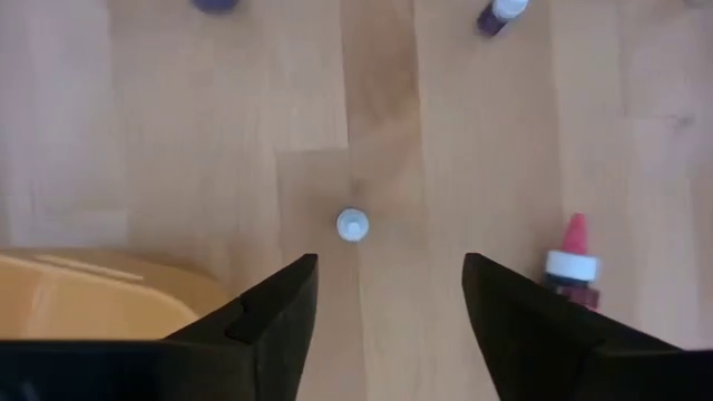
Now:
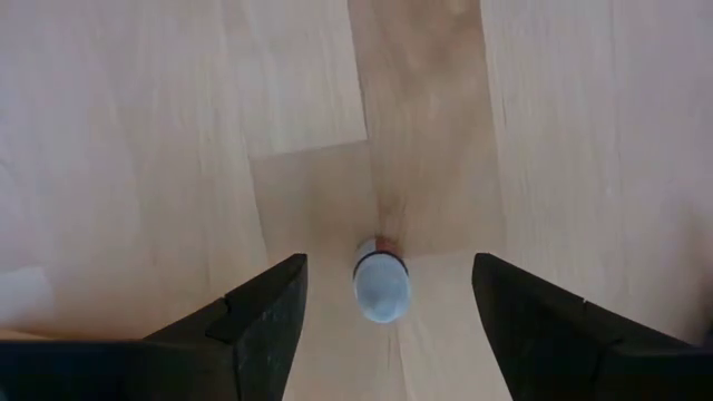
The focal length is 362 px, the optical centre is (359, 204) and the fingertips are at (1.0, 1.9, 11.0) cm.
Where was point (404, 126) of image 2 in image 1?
[371, 144]
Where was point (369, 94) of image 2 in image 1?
[351, 121]
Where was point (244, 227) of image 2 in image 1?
[266, 195]
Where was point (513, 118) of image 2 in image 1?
[433, 145]
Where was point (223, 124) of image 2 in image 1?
[260, 129]
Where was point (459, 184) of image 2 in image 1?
[400, 179]
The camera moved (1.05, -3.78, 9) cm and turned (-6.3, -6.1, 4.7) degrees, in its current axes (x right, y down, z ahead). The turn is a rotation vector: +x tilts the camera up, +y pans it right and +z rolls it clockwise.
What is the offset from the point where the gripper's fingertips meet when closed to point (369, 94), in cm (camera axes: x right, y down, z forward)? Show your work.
Same point in image 1: (351, 121)
Lens distortion: small
Without the rotation = (351, 121) rotated by (6.3, 6.1, -4.7) degrees = (381, 77)
Parallax in y = 77 - 94 = -17 px
Pixels from centre = 77 - 204 = -127 px
Depth = (focal length · move down - pixels from centre · move ahead) / parallax = (362 · (-3.78) - (-127) · 9) / (-17) = (-1368.36 - (-1143)) / (-17) = -225.36 / (-17) = 13.3 cm
Right of the camera = (x - centre x) · depth / focal length = (369 - 359) · 13.3 / 362 = 0.4 cm
Down from the camera = (y - centre y) · depth / focal length = (94 - 204) · 13.3 / 362 = -4.0 cm
Offset = (right, down, depth) - fingertips = (0.4, -4.0, 13.3) - (1.0, 1.9, 11.0) = (-0.6, -5.9, 2.3) cm
Would the fingertips close on that exact spot? no
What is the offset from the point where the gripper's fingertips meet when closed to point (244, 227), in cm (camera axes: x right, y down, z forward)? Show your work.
Same point in image 1: (266, 195)
Lens distortion: small
Without the rotation = (266, 195) rotated by (6.3, 6.1, -4.7) degrees = (304, 162)
Parallax in y = 162 - 227 = -65 px
Pixels from centre = 162 - 204 = -42 px
Depth = (focal length · move down - pixels from centre · move ahead) / parallax = (362 · (-3.78) - (-42) · 9) / (-65) = (-1368.36 - (-378)) / (-65) = -990.36 / (-65) = 15.2 cm
Right of the camera = (x - centre x) · depth / focal length = (244 - 359) · 15.2 / 362 = -4.8 cm
Down from the camera = (y - centre y) · depth / focal length = (227 - 204) · 15.2 / 362 = 1.0 cm
Offset = (right, down, depth) - fingertips = (-4.8, 1.0, 15.2) - (1.0, 1.9, 11.0) = (-5.8, -0.9, 4.2) cm
Would the fingertips close on that exact spot? no
